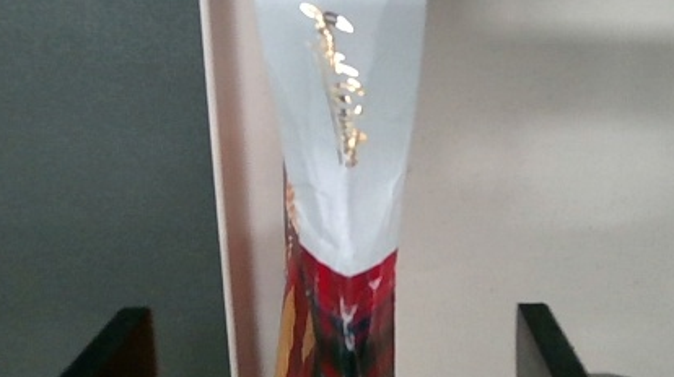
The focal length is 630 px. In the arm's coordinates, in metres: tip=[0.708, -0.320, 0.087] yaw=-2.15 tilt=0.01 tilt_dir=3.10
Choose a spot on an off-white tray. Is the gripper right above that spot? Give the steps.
Off-white tray: at (666, 119)
Where the gripper would land: (330, 312)
Offset right in the image ≈ 0.120 m
Offset up in the image ≈ 0.034 m
Image right, in the arm's axes = (cos(yaw), sin(yaw)) = (cos(-2.15), sin(-2.15)) = (-0.547, -0.837)
Image up, in the arm's axes = (-sin(yaw), cos(yaw)) = (0.837, -0.547)
Move = offset right × image right + offset up × image up = 0.120 × (-0.547, -0.837) + 0.034 × (0.837, -0.547) = (-0.037, -0.119) m
Target = tip + move = (0.708, -0.320) + (-0.037, -0.119) = (0.671, -0.439) m
Distance to move = √((-0.037)² + (-0.119)²) = 0.125 m
Lined up (within 0.02 m)? 0.125 ≥ 0.02, so no
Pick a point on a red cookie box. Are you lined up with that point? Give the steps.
Red cookie box: at (341, 38)
Where the gripper would land: (330, 312)
Offset right in the image ≈ 0.006 m
Offset up in the image ≈ 0.072 m
Image right, in the arm's axes = (cos(yaw), sin(yaw)) = (cos(-2.15), sin(-2.15)) = (-0.547, -0.837)
Image up, in the arm's axes = (-sin(yaw), cos(yaw)) = (0.837, -0.547)
Move = offset right × image right + offset up × image up = 0.006 × (-0.547, -0.837) + 0.072 × (0.837, -0.547) = (0.057, -0.044) m
Target = tip + move = (0.708, -0.320) + (0.057, -0.044) = (0.765, -0.364) m
Distance to move = √(0.057² + (-0.044)²) = 0.072 m
Lined up (within 0.02 m)? 0.072 ≥ 0.02, so no
